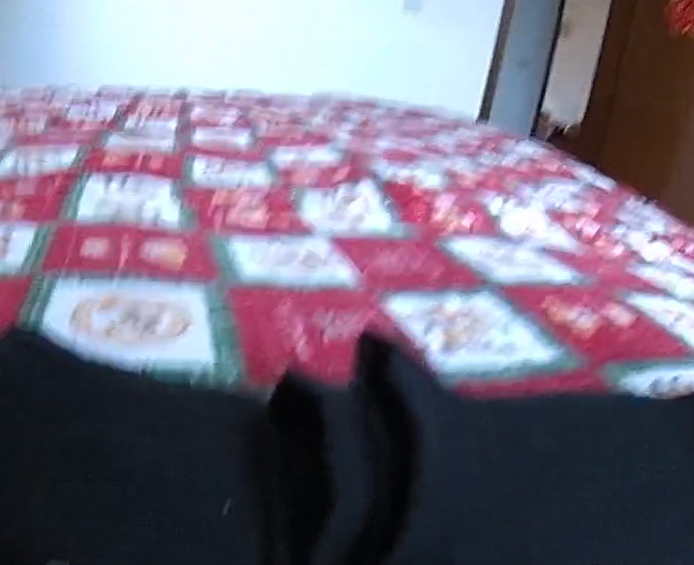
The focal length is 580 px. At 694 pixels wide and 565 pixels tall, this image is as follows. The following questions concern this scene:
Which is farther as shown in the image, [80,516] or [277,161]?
[277,161]

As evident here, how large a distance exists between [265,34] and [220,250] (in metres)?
2.19

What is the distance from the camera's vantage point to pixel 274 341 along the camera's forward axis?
25.5 cm

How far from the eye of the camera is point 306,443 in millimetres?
161

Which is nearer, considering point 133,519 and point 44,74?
point 133,519

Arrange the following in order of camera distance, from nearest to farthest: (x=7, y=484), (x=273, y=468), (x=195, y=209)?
1. (x=7, y=484)
2. (x=273, y=468)
3. (x=195, y=209)

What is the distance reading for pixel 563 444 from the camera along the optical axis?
0.636 ft

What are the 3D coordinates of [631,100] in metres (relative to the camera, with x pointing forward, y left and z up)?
(2.741, -1.499, 1.040)

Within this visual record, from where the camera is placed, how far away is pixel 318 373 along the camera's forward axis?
0.24m

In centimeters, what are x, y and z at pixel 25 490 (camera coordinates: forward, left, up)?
(13.0, 8.6, -5.2)

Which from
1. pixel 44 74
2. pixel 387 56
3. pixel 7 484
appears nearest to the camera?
pixel 7 484

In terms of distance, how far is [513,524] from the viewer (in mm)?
157

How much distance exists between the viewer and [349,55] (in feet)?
7.90

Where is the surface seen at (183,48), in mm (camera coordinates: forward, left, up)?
(2175, 646, 979)

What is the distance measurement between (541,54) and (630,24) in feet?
5.34

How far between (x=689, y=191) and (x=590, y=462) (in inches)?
108.34

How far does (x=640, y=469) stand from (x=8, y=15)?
97.86 inches

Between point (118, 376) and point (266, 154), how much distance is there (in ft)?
1.82

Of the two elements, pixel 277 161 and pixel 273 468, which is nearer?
pixel 273 468

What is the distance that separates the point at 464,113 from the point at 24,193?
2521mm

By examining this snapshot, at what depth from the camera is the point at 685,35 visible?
2.35 meters

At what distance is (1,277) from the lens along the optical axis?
0.26m

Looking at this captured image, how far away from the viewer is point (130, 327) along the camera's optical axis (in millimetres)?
236
